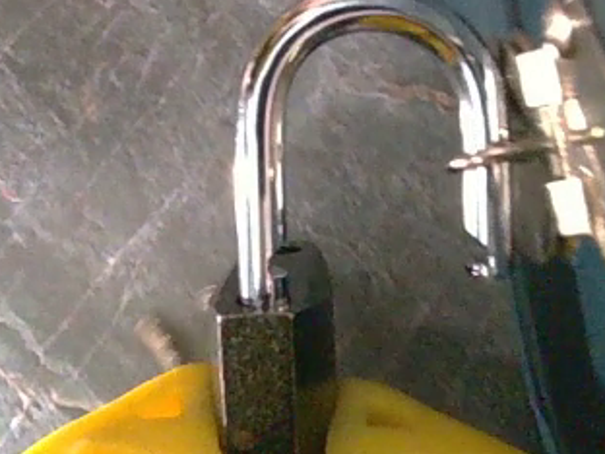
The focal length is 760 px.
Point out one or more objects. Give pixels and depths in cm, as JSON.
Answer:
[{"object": "hasp", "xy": [574, 150], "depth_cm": 6.3}, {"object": "dark padlock", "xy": [276, 383], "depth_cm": 7.6}]

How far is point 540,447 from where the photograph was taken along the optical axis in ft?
0.390

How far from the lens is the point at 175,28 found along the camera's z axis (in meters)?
0.118

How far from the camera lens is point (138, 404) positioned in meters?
0.085

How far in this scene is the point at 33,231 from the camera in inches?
4.75

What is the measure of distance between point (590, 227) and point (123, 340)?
7.9cm

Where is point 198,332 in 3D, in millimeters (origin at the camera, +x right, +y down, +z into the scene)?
(-16, 16, 120)

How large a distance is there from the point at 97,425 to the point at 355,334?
0.159 ft

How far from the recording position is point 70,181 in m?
0.120

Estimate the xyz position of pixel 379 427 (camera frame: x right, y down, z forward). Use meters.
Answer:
(0.008, 0.020, 0.081)

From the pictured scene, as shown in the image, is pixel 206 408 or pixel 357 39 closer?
pixel 206 408

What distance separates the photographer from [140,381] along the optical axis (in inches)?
4.76

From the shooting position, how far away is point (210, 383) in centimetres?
9.0

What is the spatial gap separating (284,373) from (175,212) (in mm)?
50

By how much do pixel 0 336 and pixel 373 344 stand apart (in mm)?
59

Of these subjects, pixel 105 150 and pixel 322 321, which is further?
pixel 105 150

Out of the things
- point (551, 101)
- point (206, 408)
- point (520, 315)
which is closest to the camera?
point (551, 101)

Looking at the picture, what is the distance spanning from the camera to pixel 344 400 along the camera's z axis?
0.284 ft
